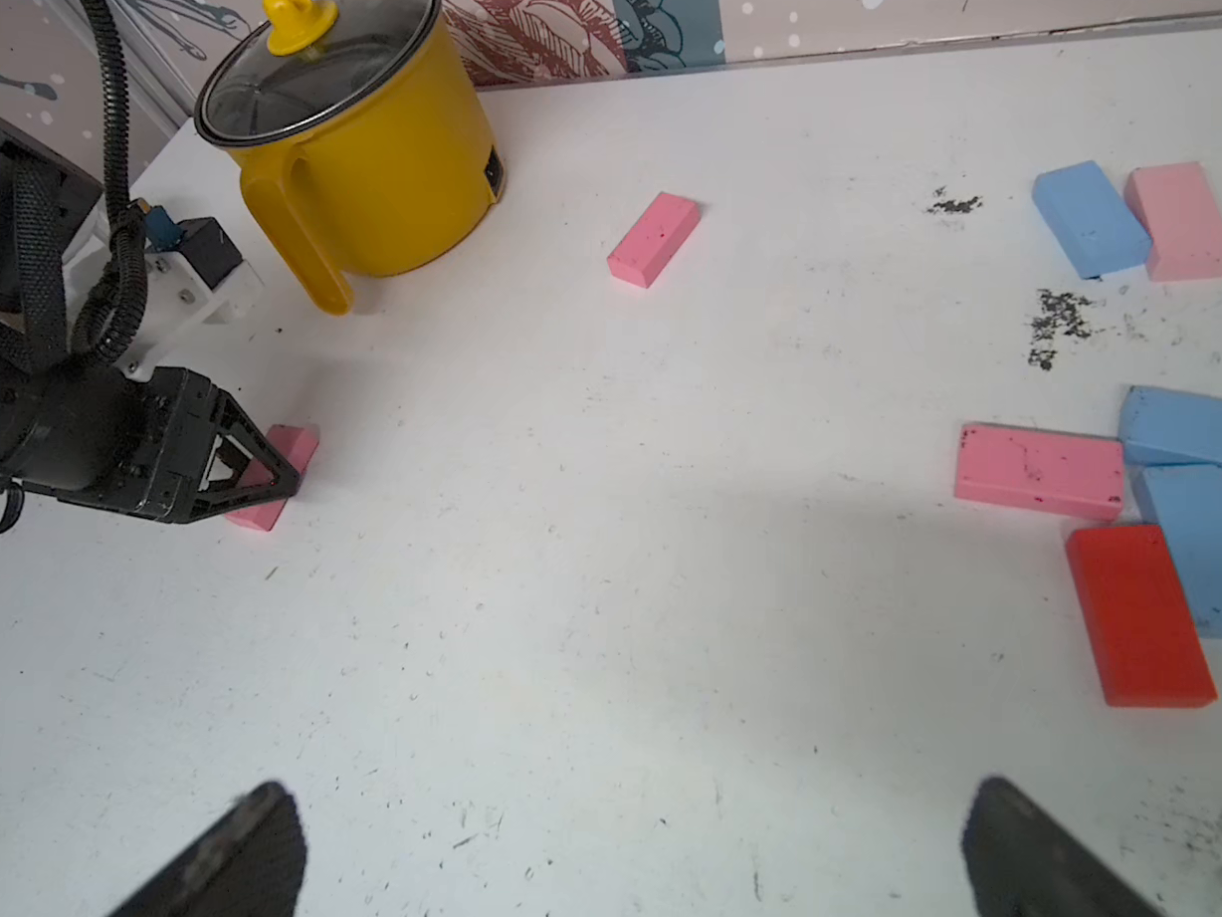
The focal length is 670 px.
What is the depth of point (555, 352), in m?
0.408
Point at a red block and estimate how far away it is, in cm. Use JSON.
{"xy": [1151, 665], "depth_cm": 23.8}
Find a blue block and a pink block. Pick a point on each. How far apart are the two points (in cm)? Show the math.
Blue block: pixel (1185, 495), depth: about 26.1 cm
Pink block: pixel (1032, 470), depth: about 28.2 cm
Gap in the image plane: about 4.8 cm
Depth gap = 28.2 - 26.1 = 2.1 cm
Straight-line distance = sqrt(gap in the image plane^2 + depth gap^2) = sqrt(4.8^2 + 2.1^2) = 5.2 cm
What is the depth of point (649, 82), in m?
0.529
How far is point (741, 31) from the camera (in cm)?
52.9
